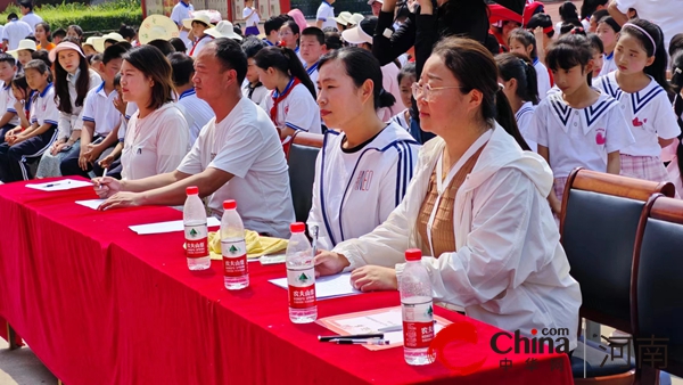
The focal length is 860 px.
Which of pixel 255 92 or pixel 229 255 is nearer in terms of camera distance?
pixel 229 255

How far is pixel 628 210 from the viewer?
2.55 metres

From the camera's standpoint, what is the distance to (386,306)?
214 centimetres

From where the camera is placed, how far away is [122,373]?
9.71ft

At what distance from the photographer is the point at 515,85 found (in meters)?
4.24

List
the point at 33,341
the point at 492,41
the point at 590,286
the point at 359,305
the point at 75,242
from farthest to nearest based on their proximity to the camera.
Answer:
the point at 492,41 > the point at 33,341 > the point at 75,242 > the point at 590,286 > the point at 359,305

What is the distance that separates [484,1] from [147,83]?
1729 millimetres

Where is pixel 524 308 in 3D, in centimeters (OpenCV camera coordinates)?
(49, 31, 227)

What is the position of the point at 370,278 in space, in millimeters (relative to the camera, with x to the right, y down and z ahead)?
(77, 228, 2270)

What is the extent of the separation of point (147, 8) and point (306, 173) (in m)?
17.6

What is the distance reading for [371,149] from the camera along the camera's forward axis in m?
2.97

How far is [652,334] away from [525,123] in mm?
1958

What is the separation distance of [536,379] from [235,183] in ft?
7.50

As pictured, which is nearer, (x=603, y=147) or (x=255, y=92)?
(x=603, y=147)

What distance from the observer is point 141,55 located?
4301 mm

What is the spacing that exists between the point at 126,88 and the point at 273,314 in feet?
8.39

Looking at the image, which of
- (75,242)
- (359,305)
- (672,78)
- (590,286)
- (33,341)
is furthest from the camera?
(672,78)

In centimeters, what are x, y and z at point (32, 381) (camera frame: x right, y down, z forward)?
(-141, 86, 390)

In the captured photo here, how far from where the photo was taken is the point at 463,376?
1695mm

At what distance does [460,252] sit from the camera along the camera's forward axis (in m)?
2.25

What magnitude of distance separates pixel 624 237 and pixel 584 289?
231 mm

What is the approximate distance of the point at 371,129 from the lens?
3.02 metres
